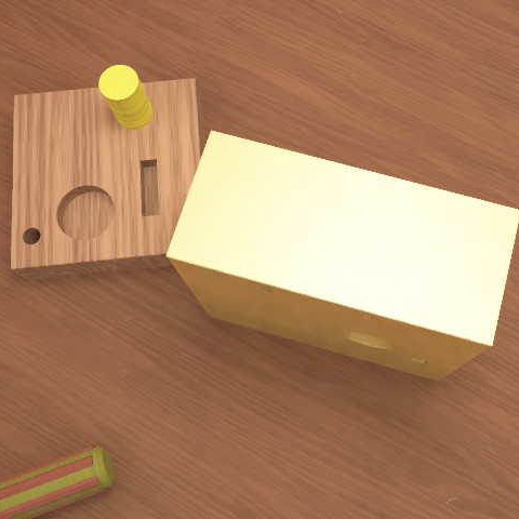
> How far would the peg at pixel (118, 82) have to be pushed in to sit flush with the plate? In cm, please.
4cm.
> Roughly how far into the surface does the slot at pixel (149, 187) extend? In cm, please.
1cm.
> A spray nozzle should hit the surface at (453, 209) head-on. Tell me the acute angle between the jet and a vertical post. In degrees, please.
0°.
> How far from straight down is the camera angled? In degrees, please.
17°.
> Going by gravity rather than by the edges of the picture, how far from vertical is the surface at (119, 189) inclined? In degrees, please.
90°.
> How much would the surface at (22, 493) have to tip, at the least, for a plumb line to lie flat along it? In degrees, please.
82°.
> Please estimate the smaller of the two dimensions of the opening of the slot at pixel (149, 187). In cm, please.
1cm.
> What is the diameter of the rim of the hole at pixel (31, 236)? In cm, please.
1cm.
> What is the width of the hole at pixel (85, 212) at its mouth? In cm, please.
4cm.
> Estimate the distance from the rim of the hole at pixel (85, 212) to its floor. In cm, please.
1cm.
